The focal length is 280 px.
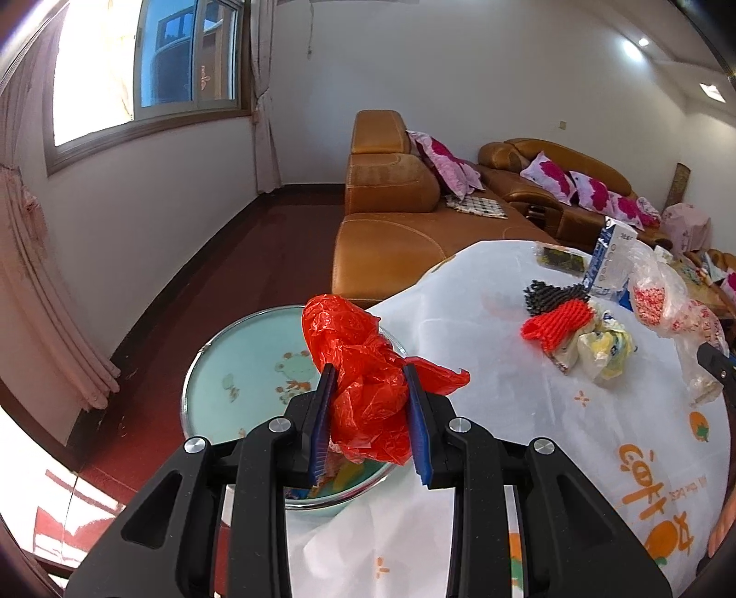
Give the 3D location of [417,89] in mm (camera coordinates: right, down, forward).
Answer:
(430, -1880, 1965)

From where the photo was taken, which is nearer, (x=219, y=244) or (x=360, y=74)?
(x=219, y=244)

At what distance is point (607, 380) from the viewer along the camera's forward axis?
0.224 metres

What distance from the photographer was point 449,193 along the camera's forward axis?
1.428 meters

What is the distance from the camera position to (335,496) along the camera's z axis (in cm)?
16.0

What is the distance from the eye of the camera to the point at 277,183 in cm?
231.5

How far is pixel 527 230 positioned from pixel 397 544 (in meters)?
1.291

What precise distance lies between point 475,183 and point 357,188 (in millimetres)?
991

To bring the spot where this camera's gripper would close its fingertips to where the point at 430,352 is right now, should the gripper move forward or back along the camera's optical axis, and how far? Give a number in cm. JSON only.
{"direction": "forward", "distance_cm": 12.9}

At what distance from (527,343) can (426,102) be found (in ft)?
8.417

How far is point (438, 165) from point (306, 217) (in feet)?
4.010

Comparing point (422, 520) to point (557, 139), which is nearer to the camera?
point (422, 520)

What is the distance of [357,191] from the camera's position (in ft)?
3.731

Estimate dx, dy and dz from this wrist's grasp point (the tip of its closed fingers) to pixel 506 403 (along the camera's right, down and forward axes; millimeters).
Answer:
(115, 49, 76)

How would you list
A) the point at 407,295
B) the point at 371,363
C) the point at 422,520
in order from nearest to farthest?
1. the point at 371,363
2. the point at 422,520
3. the point at 407,295

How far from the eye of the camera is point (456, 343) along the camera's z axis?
0.864ft

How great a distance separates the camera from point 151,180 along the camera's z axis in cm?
93.6

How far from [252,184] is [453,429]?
248.7cm

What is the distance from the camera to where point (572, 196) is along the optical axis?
1.890 meters

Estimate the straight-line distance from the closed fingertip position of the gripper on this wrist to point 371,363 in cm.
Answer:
2.2

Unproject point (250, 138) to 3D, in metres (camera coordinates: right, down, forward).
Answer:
(-0.968, -1.342, 1.903)

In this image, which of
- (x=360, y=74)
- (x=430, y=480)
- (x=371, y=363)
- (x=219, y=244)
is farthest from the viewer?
(x=360, y=74)

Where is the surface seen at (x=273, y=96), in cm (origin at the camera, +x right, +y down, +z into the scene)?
(-85.0, -183.2, 193.1)

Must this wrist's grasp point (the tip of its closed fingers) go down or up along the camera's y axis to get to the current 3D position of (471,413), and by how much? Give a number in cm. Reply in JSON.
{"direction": "down", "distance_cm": 5.2}

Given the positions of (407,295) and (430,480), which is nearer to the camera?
(430,480)

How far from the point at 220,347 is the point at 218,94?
213.7cm

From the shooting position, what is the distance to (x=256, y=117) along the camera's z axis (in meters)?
1.840
